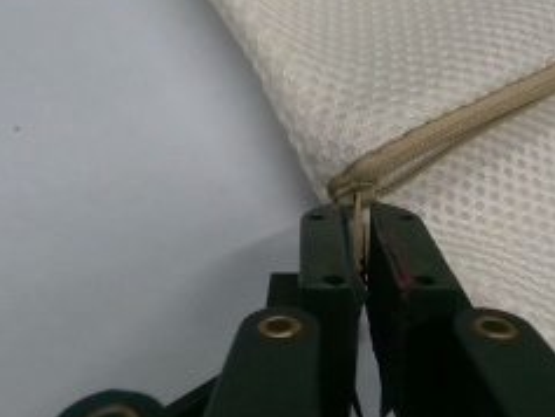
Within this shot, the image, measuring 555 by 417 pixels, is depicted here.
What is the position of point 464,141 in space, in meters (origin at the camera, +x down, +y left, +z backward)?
(-0.018, -0.050, -0.132)

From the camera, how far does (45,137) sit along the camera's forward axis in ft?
0.415

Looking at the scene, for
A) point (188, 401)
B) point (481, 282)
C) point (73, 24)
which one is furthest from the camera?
point (73, 24)

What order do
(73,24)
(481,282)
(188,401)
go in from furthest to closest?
1. (73,24)
2. (481,282)
3. (188,401)

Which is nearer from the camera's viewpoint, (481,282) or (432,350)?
(432,350)

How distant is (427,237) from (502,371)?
3.2 centimetres

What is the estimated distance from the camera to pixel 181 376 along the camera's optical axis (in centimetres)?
11.3

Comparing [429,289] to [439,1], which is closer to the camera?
[429,289]

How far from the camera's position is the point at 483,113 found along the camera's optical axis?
0.129 meters

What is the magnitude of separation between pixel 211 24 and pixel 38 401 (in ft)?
0.361

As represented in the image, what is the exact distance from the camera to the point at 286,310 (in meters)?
0.072

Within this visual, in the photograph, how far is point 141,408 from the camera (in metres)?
0.060

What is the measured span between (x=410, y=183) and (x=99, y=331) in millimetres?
79

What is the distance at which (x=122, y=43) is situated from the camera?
0.478 ft

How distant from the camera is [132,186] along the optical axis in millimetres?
125

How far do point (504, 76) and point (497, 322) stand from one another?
0.090m

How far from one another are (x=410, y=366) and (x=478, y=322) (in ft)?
0.043

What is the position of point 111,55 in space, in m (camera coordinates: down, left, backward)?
(-0.042, 0.046, -0.143)

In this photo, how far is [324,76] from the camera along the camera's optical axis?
12.6 centimetres

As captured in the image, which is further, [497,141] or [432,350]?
[497,141]

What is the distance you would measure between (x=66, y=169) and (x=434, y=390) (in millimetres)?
96

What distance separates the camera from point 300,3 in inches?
5.87

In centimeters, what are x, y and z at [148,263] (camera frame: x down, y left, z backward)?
(1.3, 3.0, -12.1)
